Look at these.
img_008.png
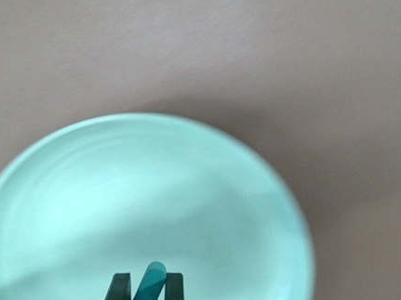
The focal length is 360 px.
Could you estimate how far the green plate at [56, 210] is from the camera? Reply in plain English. The range from the camera to the green plate at [56, 210] is 206 millimetres.
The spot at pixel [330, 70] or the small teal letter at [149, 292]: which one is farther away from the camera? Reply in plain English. Checking the spot at pixel [330, 70] against the small teal letter at [149, 292], the farther from the camera turns out to be the spot at pixel [330, 70].
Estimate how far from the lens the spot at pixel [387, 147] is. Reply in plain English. The camera's distance to the spot at pixel [387, 147] comes out to 224 millimetres.
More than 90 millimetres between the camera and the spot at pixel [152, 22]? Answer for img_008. yes
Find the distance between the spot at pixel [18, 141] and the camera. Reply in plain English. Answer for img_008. The image puts the spot at pixel [18, 141] at a depth of 206 millimetres.
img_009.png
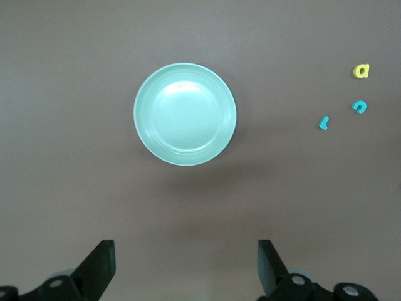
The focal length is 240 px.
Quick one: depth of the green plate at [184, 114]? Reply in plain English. In this image, the depth of the green plate at [184, 114] is roughly 481 millimetres.
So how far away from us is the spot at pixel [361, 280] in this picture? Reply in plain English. The distance between the lens and the spot at pixel [361, 280] is 585 millimetres.
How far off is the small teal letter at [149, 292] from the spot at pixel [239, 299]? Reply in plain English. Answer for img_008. From the spot at pixel [239, 299] to the small teal letter at [149, 292] it is 98 millimetres.
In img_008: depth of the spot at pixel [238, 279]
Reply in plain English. The spot at pixel [238, 279] sits 222 millimetres from the camera.
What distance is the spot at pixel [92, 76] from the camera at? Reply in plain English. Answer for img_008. The range from the camera to the spot at pixel [92, 76] is 203 millimetres.
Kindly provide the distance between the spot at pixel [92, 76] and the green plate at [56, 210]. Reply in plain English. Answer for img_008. The direct distance between the spot at pixel [92, 76] and the green plate at [56, 210] works out to 82 millimetres.
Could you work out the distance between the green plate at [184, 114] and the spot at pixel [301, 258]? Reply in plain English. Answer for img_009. As the crow flies, the green plate at [184, 114] to the spot at pixel [301, 258] is 429 millimetres.
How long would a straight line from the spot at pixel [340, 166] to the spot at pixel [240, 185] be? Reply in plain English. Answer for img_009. distance from the spot at pixel [340, 166] to the spot at pixel [240, 185] is roughly 215 millimetres
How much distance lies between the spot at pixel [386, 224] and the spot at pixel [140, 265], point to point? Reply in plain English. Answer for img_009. The estimated distance from the spot at pixel [140, 265] to the spot at pixel [386, 224] is 578 millimetres.
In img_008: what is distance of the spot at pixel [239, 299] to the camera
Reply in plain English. The spot at pixel [239, 299] has a depth from the camera of 224 millimetres.
